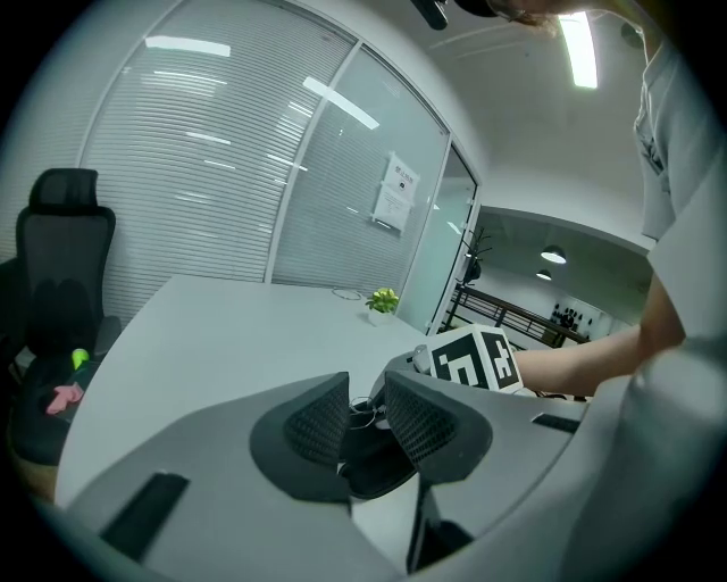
1. the point at (x=264, y=214) or the point at (x=411, y=223) nearer to camera
[A] the point at (x=264, y=214)
[B] the point at (x=411, y=223)
[A] the point at (x=264, y=214)
2. Which is the closer of the two, the point at (x=272, y=272) or the point at (x=389, y=246)?
[A] the point at (x=272, y=272)
[B] the point at (x=389, y=246)
[A] the point at (x=272, y=272)
3. Please report the distance between the lens and the point at (x=491, y=368).
[A] 10.8 cm
[B] 5.9 cm
[A] 10.8 cm
4. Figure out whether the point at (x=262, y=364) or the point at (x=222, y=177) is nearer the camera.
[A] the point at (x=222, y=177)
[B] the point at (x=262, y=364)
[B] the point at (x=262, y=364)
5. What's the straight distance from the point at (x=411, y=223) over to the point at (x=222, y=177)?
[A] 227.8 cm
[B] 121.3 cm
[B] 121.3 cm
6. Estimate, in the real 3D scene, the distance from the point at (x=389, y=246) to the point at (x=491, y=368).
[A] 244.1 cm
[B] 115.9 cm
[C] 55.1 cm
[D] 26.1 cm
[B] 115.9 cm
7. What's the as-the-crow-flies distance from the point at (x=262, y=364) to the point at (x=272, y=272)?
[A] 57.7 cm
[B] 39.1 cm
[A] 57.7 cm
